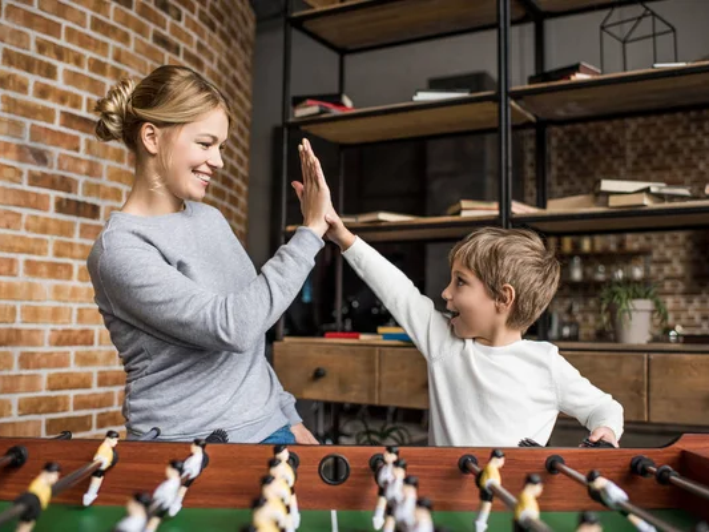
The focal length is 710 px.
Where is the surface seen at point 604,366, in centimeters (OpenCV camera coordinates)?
(75, 30, 211)

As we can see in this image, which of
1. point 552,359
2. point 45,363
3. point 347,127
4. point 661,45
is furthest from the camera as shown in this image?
point 661,45

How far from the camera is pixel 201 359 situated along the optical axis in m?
1.27

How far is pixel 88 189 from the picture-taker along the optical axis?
256 cm

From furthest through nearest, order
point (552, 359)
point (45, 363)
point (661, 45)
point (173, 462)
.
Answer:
1. point (661, 45)
2. point (45, 363)
3. point (552, 359)
4. point (173, 462)

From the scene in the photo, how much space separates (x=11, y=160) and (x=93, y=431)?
100 cm

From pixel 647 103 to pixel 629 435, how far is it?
3.47 metres

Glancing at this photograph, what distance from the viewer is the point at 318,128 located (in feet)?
9.26

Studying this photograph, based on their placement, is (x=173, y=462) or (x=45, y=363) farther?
(x=45, y=363)

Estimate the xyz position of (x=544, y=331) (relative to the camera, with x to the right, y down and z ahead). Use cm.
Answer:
(66, 23, 247)

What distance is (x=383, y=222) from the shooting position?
8.46 ft

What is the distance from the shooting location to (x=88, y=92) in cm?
256

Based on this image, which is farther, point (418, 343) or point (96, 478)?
point (418, 343)

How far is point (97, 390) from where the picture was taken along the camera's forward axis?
8.48 feet

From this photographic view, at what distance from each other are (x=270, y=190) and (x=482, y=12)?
395 centimetres

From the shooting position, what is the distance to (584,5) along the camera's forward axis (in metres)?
2.66

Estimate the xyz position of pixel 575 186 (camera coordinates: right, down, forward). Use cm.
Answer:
(207, -74, 663)

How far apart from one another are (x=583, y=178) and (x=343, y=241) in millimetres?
5555

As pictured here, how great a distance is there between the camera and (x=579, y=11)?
2713 millimetres

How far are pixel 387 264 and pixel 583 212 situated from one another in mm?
962

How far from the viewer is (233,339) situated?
115cm

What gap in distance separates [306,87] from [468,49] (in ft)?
4.93
